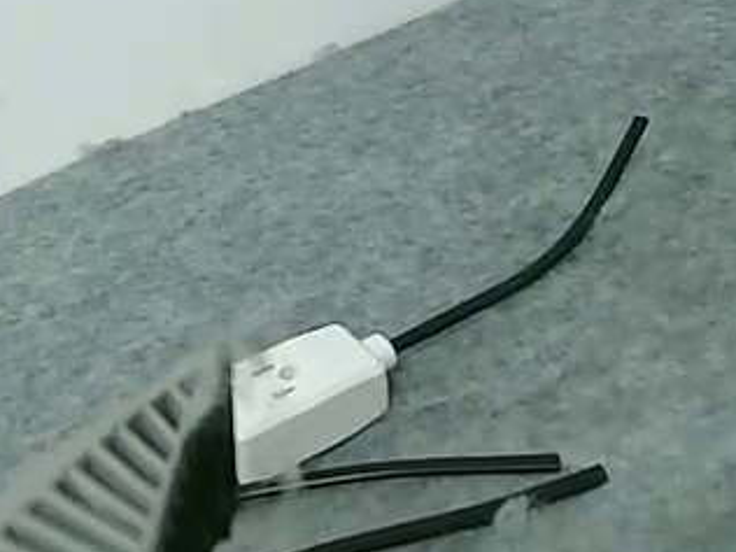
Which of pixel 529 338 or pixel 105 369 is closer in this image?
pixel 529 338

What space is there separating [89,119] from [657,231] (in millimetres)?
260

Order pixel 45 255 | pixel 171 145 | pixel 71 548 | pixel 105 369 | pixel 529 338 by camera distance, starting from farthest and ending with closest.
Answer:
pixel 171 145
pixel 45 255
pixel 105 369
pixel 529 338
pixel 71 548

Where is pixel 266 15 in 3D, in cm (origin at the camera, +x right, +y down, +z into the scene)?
(-4.7, -12.1, 48.1)

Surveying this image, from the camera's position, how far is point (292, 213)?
404 mm

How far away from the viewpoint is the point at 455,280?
347mm

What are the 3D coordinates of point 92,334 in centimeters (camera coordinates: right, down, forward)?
(-9.9, 2.1, 37.7)

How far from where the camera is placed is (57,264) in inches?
16.52

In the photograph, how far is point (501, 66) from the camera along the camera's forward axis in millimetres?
450

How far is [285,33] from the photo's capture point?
0.490 metres

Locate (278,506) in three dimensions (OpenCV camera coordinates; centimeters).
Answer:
(-2.5, 6.3, 29.3)

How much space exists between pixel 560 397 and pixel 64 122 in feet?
0.892

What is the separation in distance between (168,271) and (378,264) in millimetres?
84

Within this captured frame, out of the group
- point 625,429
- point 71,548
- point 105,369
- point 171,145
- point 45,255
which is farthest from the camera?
point 171,145

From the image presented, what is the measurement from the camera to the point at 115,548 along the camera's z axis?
0.094 metres

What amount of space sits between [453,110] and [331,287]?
11.2 centimetres

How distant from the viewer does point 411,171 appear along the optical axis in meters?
0.406

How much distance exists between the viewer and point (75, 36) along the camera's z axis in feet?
1.469

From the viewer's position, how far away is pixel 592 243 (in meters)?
0.344

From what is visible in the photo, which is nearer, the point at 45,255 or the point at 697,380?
the point at 697,380

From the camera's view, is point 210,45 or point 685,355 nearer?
point 685,355

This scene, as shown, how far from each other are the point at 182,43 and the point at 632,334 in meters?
0.259

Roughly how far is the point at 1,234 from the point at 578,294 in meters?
0.255
